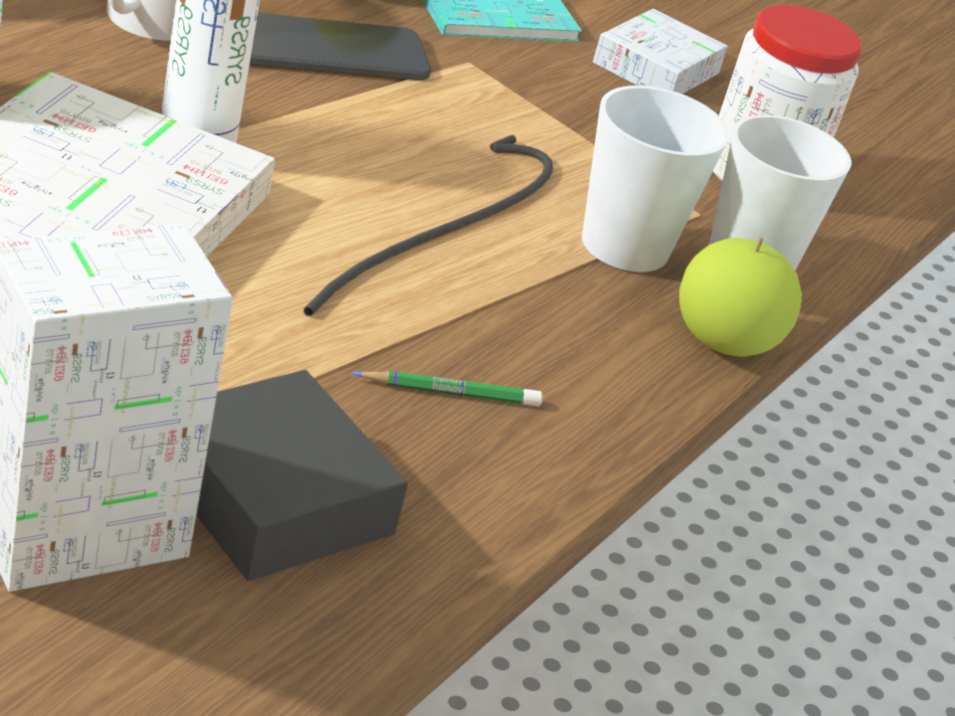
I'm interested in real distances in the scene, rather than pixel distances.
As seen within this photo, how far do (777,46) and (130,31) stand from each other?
477 mm

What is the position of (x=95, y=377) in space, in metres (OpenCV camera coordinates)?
(-0.175, 0.009, 0.862)

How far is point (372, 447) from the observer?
101.0 cm

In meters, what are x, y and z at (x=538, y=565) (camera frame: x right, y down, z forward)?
(0.033, 0.113, 1.022)

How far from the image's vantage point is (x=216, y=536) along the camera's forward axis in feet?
3.214

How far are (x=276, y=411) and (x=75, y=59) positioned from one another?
17.77 inches

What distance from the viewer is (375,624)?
0.959m

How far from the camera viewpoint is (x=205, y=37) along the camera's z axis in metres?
1.215

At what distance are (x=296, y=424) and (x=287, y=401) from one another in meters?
0.020

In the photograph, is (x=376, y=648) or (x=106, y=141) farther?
(x=106, y=141)

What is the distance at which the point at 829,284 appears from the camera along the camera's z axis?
132.7 cm

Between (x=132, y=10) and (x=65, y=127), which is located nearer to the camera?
(x=65, y=127)

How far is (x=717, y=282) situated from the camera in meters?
1.186

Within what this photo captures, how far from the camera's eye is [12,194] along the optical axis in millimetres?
1143

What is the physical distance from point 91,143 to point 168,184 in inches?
2.47

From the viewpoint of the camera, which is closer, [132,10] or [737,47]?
[132,10]

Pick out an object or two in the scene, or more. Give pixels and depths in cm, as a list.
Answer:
- phone [338, 47]: 143.2 cm
- cup [775, 192]: 122.1 cm

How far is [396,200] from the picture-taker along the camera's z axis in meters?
1.289
